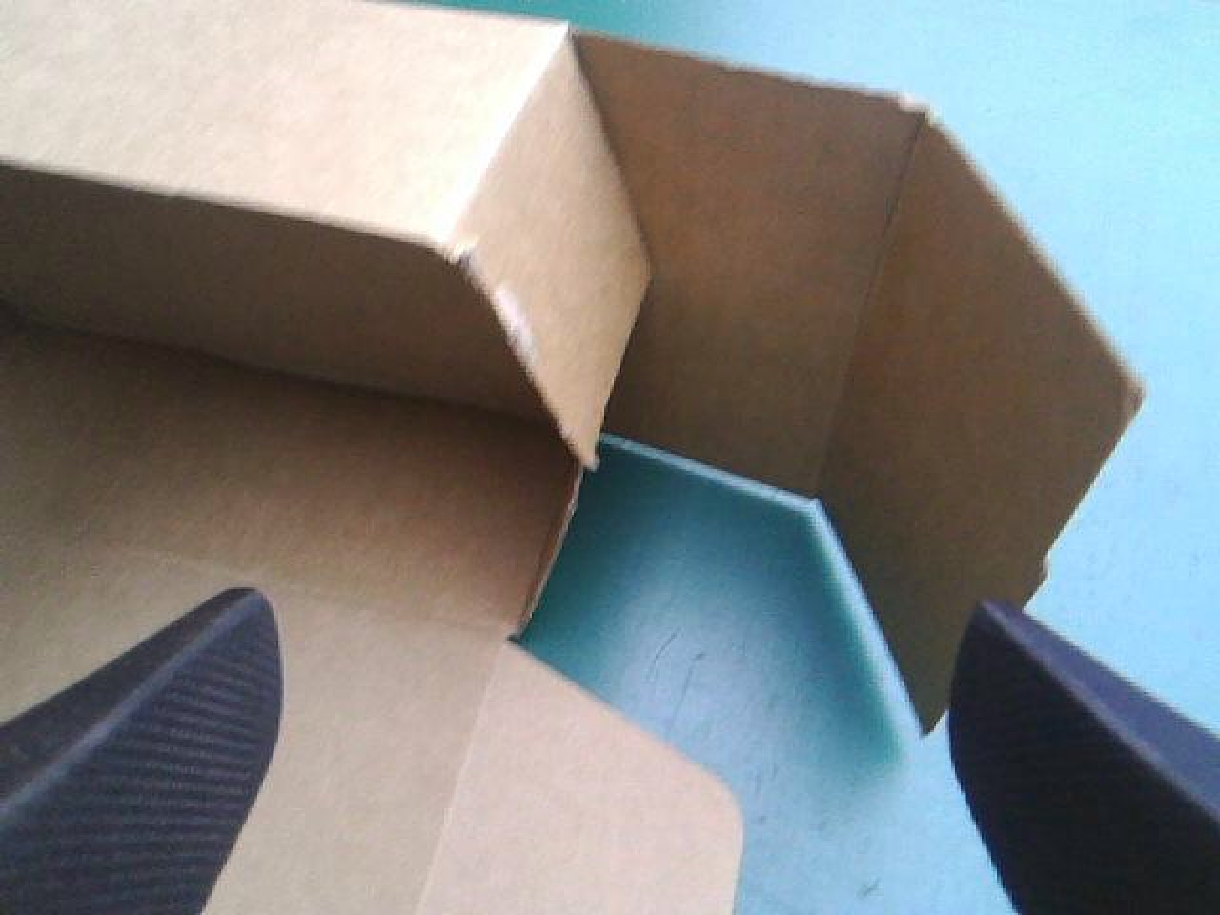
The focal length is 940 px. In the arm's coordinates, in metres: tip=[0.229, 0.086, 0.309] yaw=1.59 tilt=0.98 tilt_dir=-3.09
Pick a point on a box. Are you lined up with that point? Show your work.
Box: at (422, 201)
Spot straight below the gripper: below the image
Gap right in the image ≈ -0.049 m
Gap up in the image ≈ 0.133 m
Image right, in the arm's axes = (cos(yaw), sin(yaw)) = (cos(1.59), sin(1.59)) = (-0.019, 1.000)
Image up, in the arm's axes = (-sin(yaw), cos(yaw)) = (-1.000, -0.019)
Move = gap right × image right + gap up × image up = -0.049 × (-0.019, 1.000) + 0.133 × (-1.000, -0.019) = (-0.132, -0.052) m
Target = tip + move = (0.229, 0.086) + (-0.132, -0.052) = (0.097, 0.034) m
Length of the move = √((-0.132)² + (-0.052)²) = 0.142 m
Lined up (within 0.02 m)? 0.142 ≥ 0.02, so no
